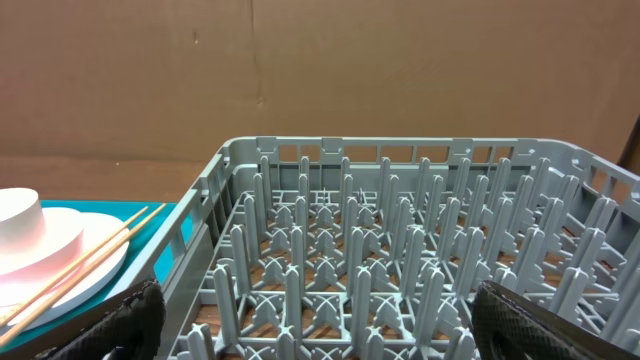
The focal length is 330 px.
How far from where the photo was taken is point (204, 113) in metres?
0.603

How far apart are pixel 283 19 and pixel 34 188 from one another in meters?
0.507

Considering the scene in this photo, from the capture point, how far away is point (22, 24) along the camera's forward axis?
0.557 m

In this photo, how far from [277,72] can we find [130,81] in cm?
27.2

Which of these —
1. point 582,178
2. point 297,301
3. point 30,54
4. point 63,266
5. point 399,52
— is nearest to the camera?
point 297,301

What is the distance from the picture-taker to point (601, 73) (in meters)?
0.535

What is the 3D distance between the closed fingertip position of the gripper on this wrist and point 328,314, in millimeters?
216

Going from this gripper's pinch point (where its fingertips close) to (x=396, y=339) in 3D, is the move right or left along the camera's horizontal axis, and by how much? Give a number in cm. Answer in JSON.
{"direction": "right", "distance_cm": 6.7}

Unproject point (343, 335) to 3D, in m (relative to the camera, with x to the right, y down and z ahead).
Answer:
(0.022, 0.131, 0.270)

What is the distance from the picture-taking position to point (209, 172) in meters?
0.363

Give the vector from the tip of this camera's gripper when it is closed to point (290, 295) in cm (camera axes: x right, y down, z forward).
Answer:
(-2.0, 5.2, 14.6)

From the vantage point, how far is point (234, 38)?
0.543 meters

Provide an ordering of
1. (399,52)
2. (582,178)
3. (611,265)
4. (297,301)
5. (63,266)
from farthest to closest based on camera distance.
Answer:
(399,52) > (582,178) > (611,265) > (63,266) > (297,301)

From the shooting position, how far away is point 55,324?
288 mm

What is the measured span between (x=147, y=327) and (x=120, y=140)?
66.0 cm

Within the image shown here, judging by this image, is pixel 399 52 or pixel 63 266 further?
pixel 399 52

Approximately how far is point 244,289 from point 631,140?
0.713 m

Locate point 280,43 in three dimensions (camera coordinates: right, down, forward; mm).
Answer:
(-61, -226, 543)

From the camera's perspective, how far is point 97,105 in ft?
2.004

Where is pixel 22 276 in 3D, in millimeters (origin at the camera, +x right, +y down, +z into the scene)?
(-264, 88, 288)

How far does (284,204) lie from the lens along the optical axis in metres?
0.462

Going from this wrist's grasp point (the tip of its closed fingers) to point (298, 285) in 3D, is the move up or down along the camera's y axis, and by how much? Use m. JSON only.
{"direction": "down", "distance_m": 0.045}

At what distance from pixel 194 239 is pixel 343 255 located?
158 millimetres

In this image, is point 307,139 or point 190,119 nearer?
point 307,139

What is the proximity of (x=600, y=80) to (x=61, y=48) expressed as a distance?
3.055 feet

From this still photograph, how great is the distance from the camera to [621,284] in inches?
12.53

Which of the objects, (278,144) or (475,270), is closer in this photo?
(475,270)
